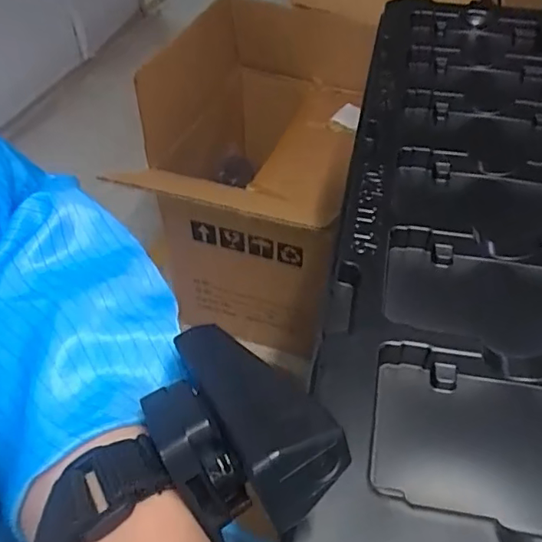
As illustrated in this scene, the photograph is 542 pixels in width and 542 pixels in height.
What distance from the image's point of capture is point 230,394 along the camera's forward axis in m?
0.169

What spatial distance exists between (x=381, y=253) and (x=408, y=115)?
0.647 feet

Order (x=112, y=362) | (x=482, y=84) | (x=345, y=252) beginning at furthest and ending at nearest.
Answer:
1. (x=482, y=84)
2. (x=345, y=252)
3. (x=112, y=362)

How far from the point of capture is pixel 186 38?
1.072 metres

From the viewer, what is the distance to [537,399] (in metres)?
0.242

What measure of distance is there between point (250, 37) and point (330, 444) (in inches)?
42.10

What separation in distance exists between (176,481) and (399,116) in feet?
1.198

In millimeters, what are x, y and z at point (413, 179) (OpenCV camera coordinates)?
(105, -67, 368)

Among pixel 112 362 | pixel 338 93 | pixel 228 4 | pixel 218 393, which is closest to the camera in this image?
pixel 218 393

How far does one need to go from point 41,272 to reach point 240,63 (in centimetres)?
103.8

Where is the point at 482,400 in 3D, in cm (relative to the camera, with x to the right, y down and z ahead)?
(10.6, 6.5, 24.8)

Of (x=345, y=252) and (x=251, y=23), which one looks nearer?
(x=345, y=252)

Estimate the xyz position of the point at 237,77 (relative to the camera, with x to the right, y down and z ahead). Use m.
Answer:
(-0.071, -0.437, 1.181)

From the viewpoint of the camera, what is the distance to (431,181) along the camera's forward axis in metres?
0.364

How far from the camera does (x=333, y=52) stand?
1125 millimetres

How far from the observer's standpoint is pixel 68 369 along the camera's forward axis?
0.188m

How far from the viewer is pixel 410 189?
1.213 feet

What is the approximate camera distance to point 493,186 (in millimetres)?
357

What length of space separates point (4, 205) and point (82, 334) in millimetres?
80

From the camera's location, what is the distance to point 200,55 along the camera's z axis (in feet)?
3.671

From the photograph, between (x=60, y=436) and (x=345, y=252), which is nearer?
(x=60, y=436)

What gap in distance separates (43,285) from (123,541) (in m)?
0.106

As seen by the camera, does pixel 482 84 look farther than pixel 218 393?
Yes
